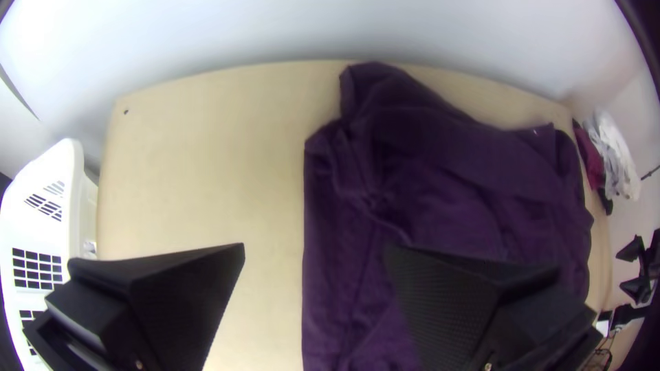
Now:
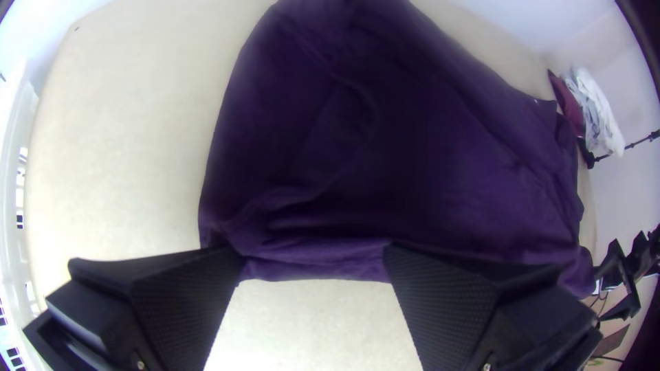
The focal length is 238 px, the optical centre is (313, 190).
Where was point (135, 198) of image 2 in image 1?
[241, 326]
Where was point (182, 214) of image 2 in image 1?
[284, 340]
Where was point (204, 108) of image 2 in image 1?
[295, 259]
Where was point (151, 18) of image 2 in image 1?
[217, 134]
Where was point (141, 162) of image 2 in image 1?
[243, 300]
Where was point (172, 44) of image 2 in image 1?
[250, 179]
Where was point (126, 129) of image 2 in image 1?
hidden
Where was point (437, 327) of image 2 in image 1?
on the gripper
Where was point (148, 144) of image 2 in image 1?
[248, 286]
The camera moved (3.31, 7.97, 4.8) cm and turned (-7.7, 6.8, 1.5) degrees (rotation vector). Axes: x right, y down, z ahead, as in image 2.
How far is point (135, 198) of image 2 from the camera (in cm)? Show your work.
In image 1: (241, 326)
Lens distortion: too large to triangulate
Depth by eye ≈ 10.9 cm
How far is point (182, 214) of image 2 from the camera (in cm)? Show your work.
In image 1: (284, 340)
Lens distortion: too large to triangulate
Depth by eye ≈ 11.5 cm
